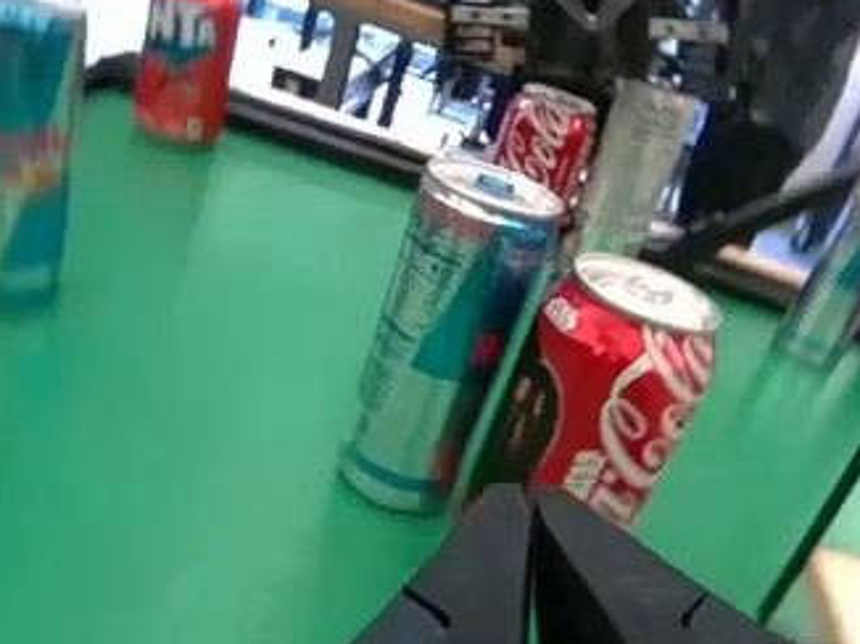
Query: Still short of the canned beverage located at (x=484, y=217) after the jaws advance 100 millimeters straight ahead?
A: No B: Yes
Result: B
